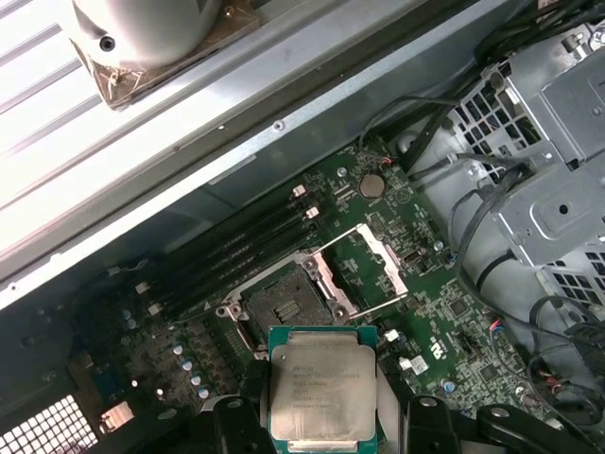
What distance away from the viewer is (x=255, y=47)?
342 millimetres

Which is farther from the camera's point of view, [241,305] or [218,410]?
[241,305]

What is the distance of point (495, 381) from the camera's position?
30.5 cm

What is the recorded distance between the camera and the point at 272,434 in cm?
15.0

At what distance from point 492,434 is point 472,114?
254 millimetres

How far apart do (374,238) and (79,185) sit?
272 mm

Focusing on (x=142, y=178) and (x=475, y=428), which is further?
(x=142, y=178)

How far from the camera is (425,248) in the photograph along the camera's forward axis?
12.25 inches

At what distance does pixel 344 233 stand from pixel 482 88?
0.142 meters

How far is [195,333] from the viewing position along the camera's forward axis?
0.305 m

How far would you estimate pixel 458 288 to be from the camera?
0.309 metres

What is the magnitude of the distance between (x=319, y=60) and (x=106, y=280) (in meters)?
0.257

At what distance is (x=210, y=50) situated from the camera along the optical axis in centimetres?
33.8

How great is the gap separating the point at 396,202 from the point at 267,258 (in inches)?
4.60

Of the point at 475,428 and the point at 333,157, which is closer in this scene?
the point at 475,428

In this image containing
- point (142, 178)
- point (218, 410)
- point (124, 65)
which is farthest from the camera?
point (124, 65)

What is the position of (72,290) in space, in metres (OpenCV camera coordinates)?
(-0.154, 0.040, 0.251)

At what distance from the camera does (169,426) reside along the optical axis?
100mm

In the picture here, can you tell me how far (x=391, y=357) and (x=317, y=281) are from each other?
3.36 inches

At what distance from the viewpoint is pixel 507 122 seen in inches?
10.30

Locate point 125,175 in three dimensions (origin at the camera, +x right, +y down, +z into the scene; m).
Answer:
(-0.161, -0.051, 0.344)

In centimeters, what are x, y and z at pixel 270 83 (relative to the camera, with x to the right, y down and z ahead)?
(-2.7, -13.4, 34.0)

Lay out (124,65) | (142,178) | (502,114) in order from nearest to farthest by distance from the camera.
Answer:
(142,178) < (502,114) < (124,65)
